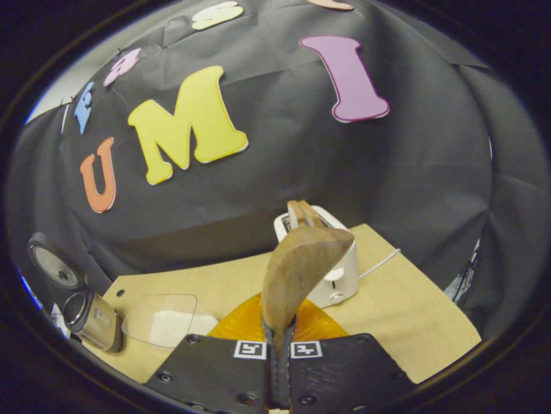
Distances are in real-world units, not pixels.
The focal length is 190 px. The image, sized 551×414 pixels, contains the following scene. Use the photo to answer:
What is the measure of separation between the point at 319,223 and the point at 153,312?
53.5 centimetres

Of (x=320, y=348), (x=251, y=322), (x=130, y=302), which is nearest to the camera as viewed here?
(x=320, y=348)

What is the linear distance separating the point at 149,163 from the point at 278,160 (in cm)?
38.9

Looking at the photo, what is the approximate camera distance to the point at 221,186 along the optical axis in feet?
1.568

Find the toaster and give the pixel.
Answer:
(337, 270)

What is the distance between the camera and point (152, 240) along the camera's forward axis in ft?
1.869

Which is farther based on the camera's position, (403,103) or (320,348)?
(403,103)

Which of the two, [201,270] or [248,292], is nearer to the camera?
[248,292]

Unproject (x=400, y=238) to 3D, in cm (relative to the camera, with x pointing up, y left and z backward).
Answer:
(-10.1, -39.5, -49.3)

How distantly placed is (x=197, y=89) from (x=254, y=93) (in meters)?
0.160

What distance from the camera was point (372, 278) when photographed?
0.343 metres

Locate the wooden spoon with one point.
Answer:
(300, 270)

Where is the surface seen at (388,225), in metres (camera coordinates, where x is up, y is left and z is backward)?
(-0.055, -0.352, -0.509)

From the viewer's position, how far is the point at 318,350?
56 mm

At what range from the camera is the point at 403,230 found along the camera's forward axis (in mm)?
483

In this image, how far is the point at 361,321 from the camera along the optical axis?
0.833ft

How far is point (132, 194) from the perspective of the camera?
0.515 metres

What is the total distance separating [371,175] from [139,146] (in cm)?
68.8

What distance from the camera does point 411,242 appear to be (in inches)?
18.64
